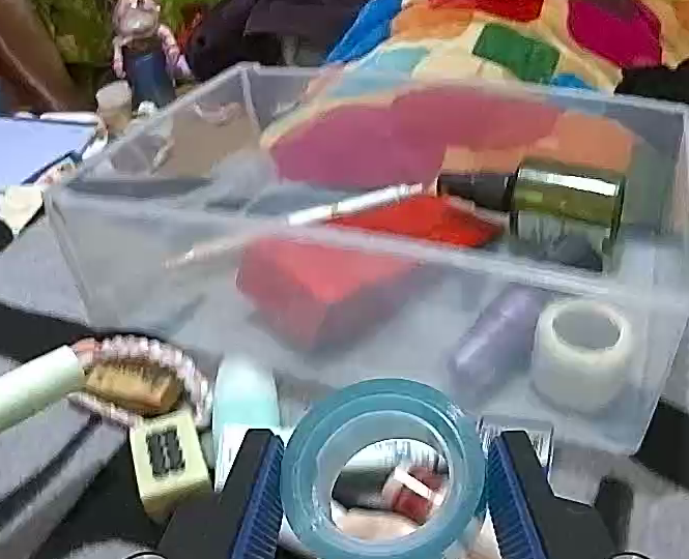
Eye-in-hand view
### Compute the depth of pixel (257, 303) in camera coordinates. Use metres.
0.239 m.

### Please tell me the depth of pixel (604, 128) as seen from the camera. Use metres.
About 0.292 m.

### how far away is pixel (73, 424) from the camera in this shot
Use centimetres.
24.6 cm or so.

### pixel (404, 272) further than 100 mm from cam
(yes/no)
Yes

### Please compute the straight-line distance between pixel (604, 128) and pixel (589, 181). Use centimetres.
Approximately 3.3 cm.

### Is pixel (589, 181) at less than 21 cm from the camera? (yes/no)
No

